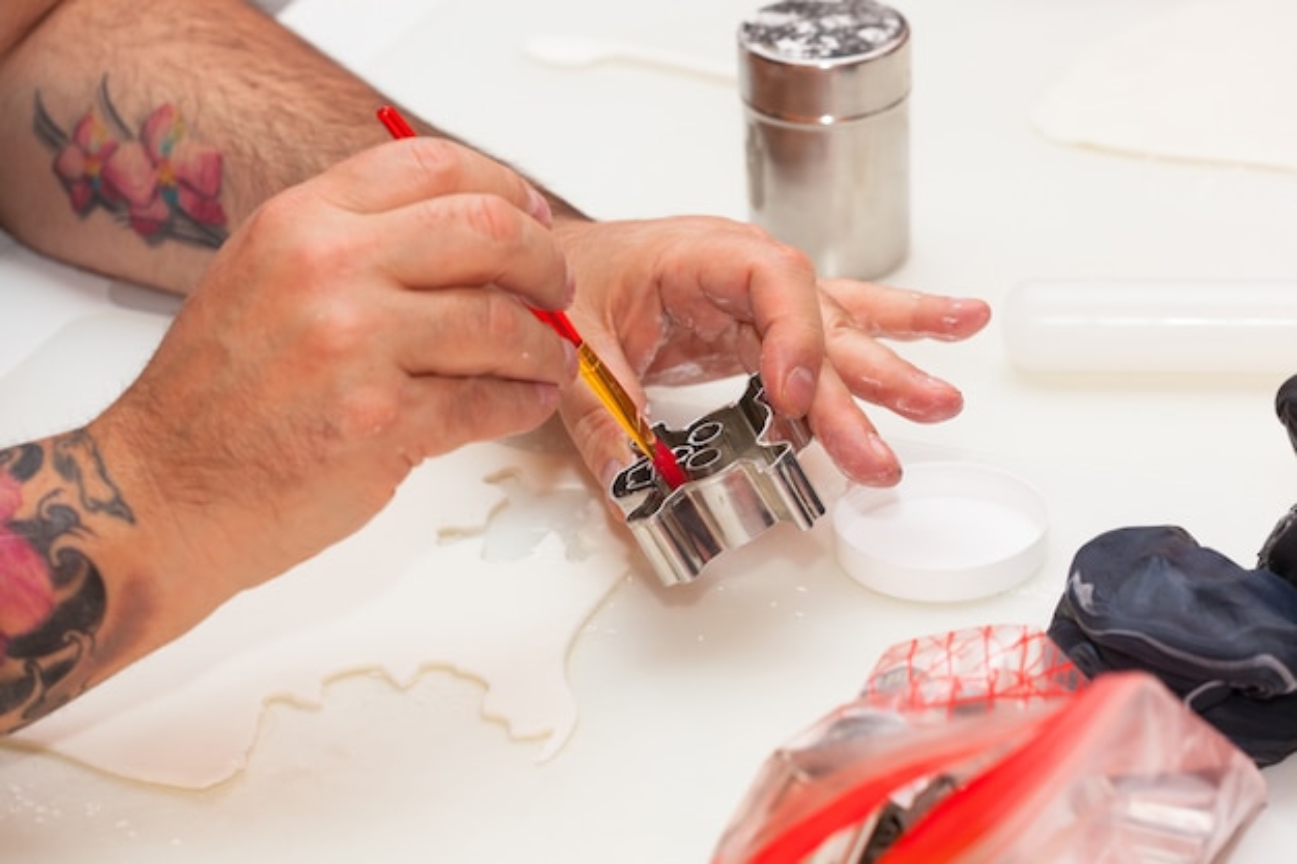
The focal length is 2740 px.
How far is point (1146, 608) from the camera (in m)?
0.83
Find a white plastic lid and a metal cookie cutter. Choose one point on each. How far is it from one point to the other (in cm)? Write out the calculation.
White plastic lid: pixel (943, 533), depth ≈ 94.6 cm
Metal cookie cutter: pixel (719, 485), depth ≈ 89.2 cm
Difference across the image ≈ 8.1 cm
Depth difference = 94.6 - 89.2 = 5.4 cm
Total distance = sqrt(difference across the image^2 + depth difference^2) = sqrt(8.1^2 + 5.4^2) = 9.7 cm
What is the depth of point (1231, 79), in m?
1.19
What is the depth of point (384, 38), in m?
1.28
